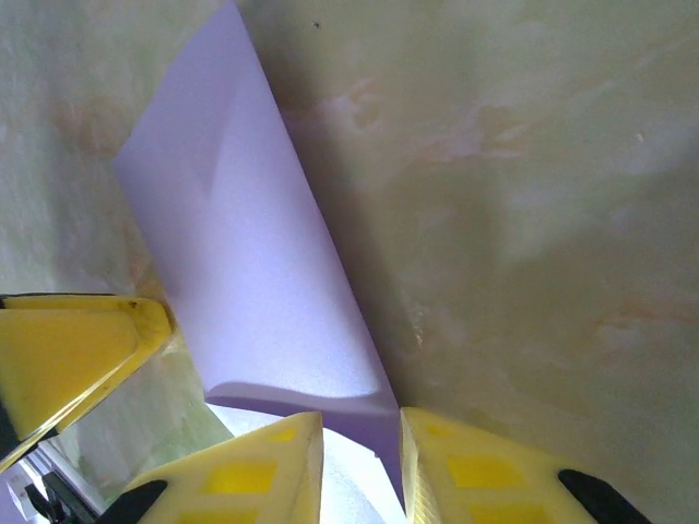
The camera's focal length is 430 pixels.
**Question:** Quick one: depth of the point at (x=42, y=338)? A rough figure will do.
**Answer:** 121 mm

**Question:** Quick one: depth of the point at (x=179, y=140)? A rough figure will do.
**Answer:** 131 mm

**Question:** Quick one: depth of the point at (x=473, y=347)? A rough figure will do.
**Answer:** 90 mm

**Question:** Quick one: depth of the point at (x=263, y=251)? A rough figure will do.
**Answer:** 121 mm

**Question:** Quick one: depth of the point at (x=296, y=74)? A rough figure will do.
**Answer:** 101 mm

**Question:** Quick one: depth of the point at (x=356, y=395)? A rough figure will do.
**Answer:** 112 mm

